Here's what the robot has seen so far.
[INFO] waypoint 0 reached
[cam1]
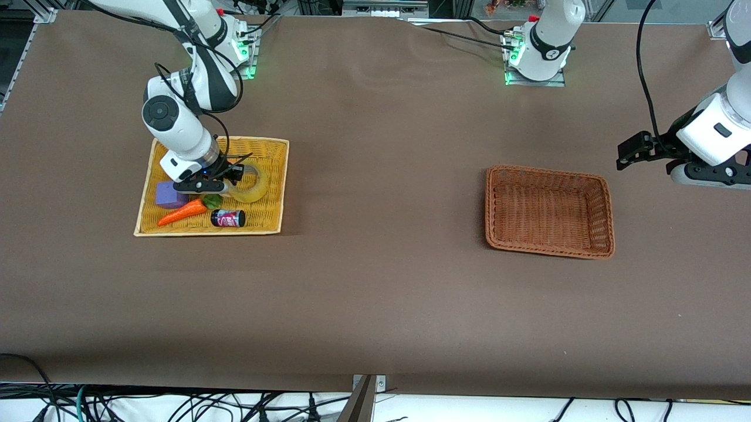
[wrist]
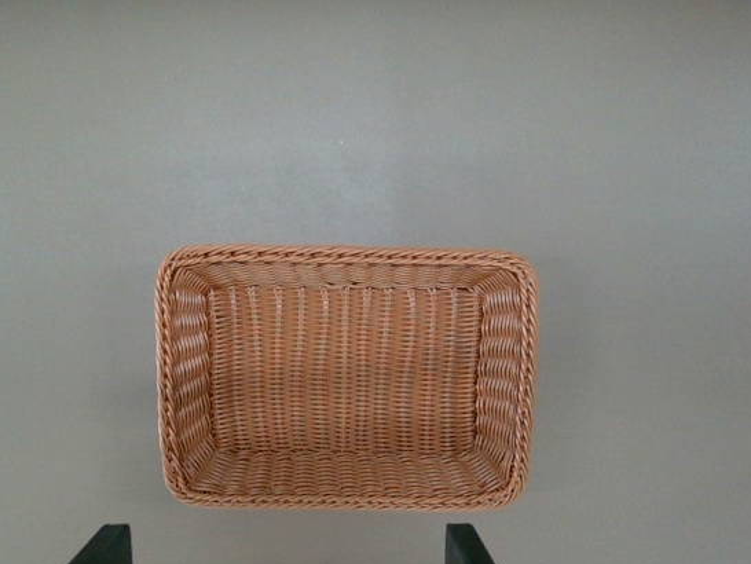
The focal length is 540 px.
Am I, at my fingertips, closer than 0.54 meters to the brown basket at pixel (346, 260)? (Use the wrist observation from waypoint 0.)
yes
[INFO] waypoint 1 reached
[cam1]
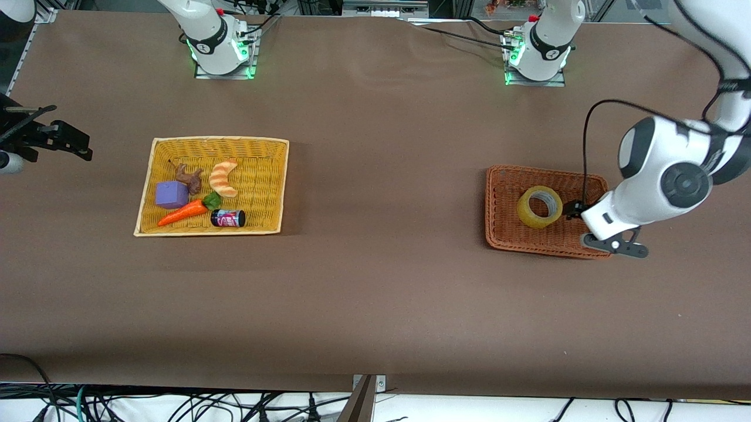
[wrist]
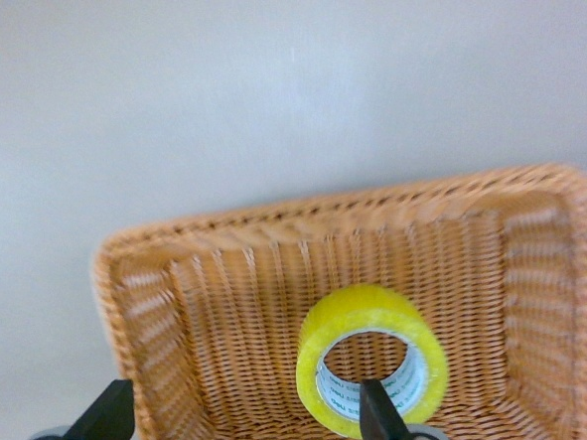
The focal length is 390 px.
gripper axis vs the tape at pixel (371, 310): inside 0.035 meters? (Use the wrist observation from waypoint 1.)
no
